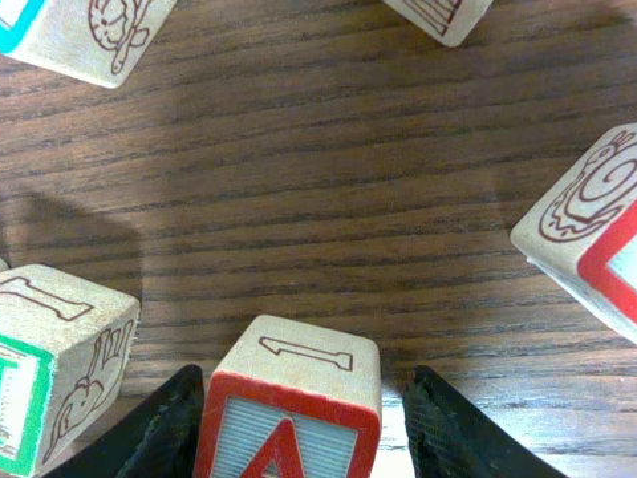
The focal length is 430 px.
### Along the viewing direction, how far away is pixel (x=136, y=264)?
0.101 m

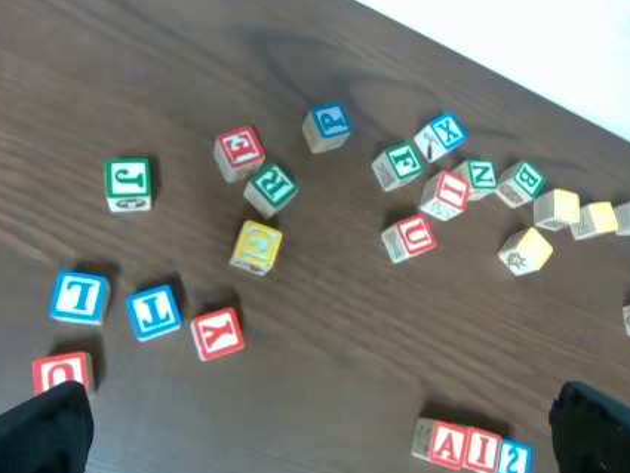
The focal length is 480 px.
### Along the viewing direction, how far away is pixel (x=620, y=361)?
0.467 m

